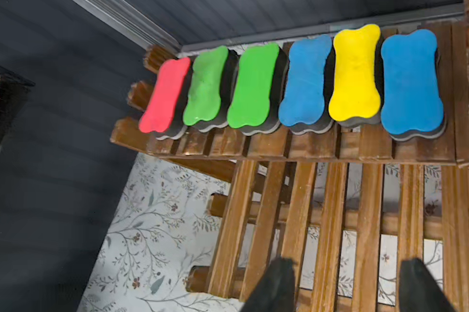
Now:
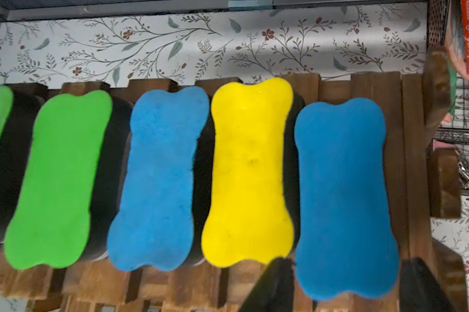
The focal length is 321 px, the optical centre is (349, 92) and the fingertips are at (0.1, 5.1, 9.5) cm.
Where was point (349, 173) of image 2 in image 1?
[413, 68]
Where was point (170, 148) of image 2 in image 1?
[310, 66]
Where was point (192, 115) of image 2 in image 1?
[322, 48]
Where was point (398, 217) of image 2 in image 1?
[446, 98]
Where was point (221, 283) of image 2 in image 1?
[337, 144]
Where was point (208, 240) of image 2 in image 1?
[332, 106]
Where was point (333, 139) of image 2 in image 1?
[404, 51]
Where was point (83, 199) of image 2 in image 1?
[266, 93]
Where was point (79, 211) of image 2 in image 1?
[264, 99]
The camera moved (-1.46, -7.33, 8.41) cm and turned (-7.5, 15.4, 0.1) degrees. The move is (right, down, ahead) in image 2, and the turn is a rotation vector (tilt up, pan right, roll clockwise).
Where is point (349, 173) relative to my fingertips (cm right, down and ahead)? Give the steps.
In image 1: (413, 68)
Lens distortion: small
Without the rotation = (413, 68) rotated by (7.5, -15.4, -0.1) degrees = (326, 26)
Disparity in y = 26 − 173 = -147 px
Pixels from centre = 26 − 92 = -66 px
Depth = (focal length × move down − pixels from centre × move ahead) ÷ disparity = (321 × (-7.33) − (-66) × 8.41) ÷ (-147) = (-2352.93 − (-555.06)) ÷ (-147) = -1797.87 ÷ (-147) = 12.2 cm
Right of the camera ≈ 0.0 cm
Down from the camera ≈ 2.9 cm
From the fingertips = (right, down, depth) − fingertips = (0.0, 2.9, 12.2) − (0.1, 5.1, 9.5) = (-0.1, -2.2, 2.7) cm
Between the fingers? no
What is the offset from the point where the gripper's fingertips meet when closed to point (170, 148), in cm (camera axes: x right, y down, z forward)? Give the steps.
In image 1: (310, 66)
Lens distortion: small
Without the rotation = (310, 66) rotated by (7.5, -15.4, -0.1) degrees = (215, 19)
Disparity in y = 19 − 148 = -129 px
Pixels from centre = 19 − 92 = -73 px
Depth = (focal length × move down − pixels from centre × move ahead) ÷ disparity = (321 × (-7.33) − (-73) × 8.41) ÷ (-129) = (-2352.93 − (-613.93)) ÷ (-129) = -1739 ÷ (-129) = 13.5 cm
Right of the camera ≈ -7.5 cm
Down from the camera ≈ 2.2 cm
From the fingertips = (right, down, depth) − fingertips = (-7.5, 2.2, 13.5) − (0.1, 5.1, 9.5) = (-7.6, -2.9, 4.0) cm
Between the fingers? no
